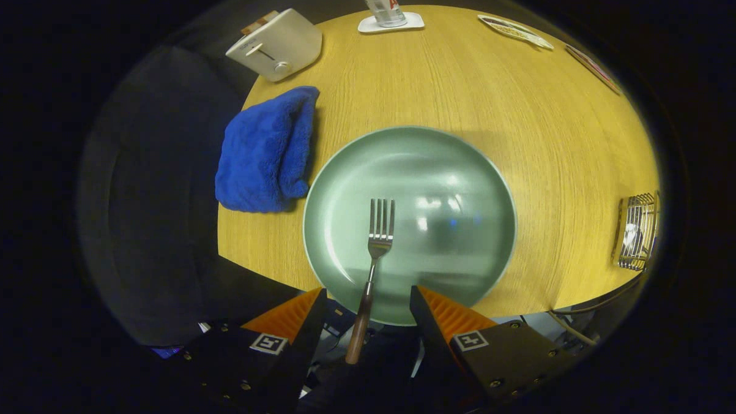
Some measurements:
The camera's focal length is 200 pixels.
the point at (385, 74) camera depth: 227 millimeters
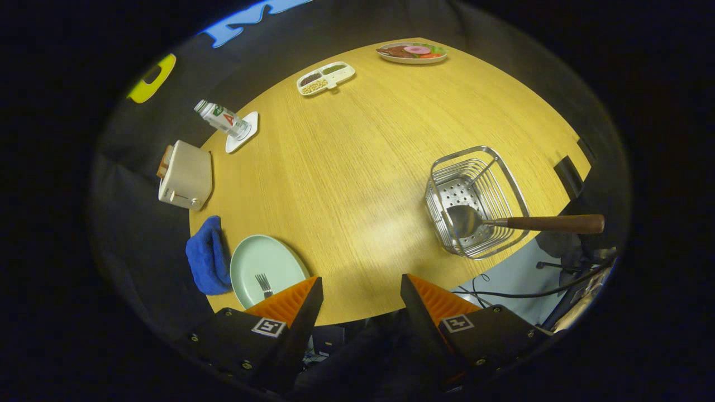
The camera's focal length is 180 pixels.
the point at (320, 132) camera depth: 330 millimeters
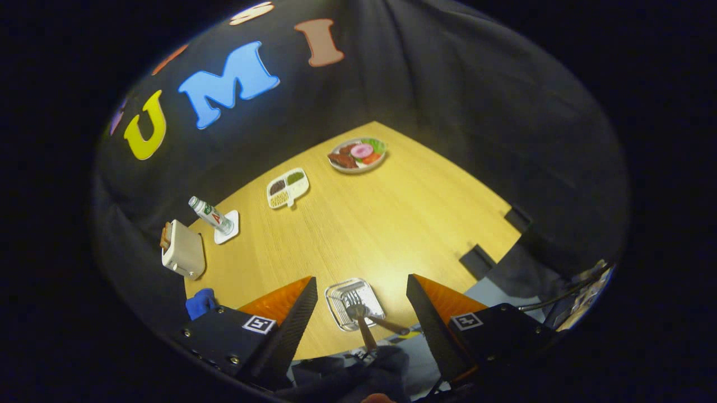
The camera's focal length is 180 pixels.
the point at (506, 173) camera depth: 401 millimeters
